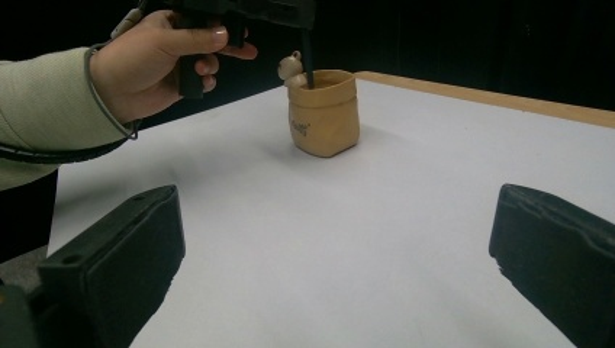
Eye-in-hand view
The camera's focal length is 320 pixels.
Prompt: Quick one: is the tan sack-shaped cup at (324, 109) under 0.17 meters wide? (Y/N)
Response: Y

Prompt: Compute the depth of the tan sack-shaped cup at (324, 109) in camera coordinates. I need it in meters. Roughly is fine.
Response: 0.32

